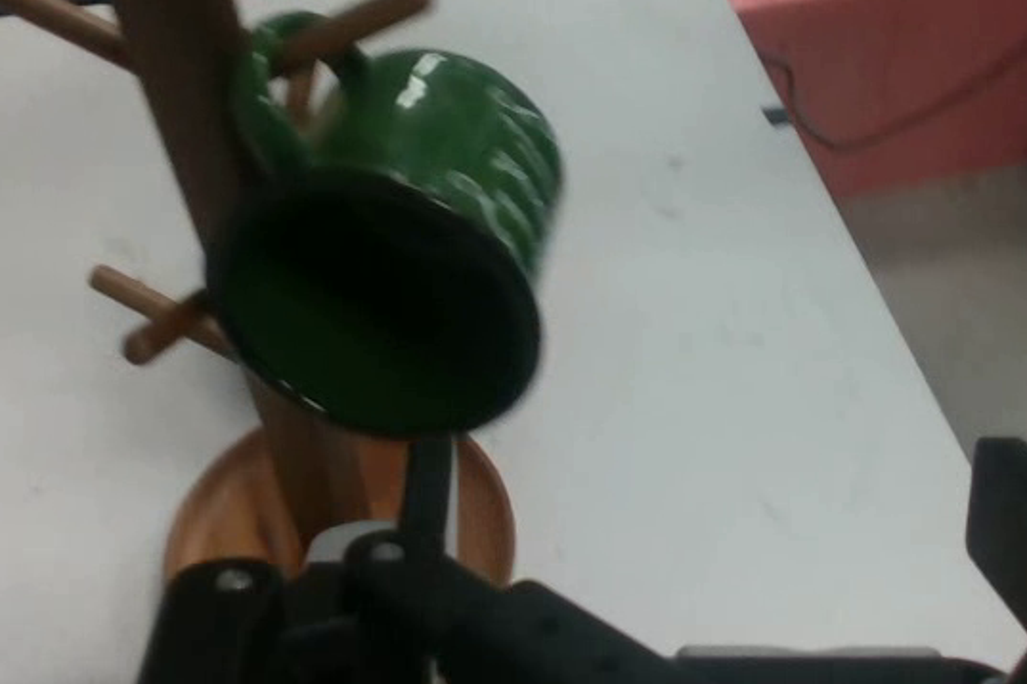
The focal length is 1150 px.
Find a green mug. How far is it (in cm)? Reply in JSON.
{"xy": [370, 281], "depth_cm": 35.0}
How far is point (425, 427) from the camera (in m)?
0.33
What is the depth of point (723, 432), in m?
0.55
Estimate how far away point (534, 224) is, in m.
0.31
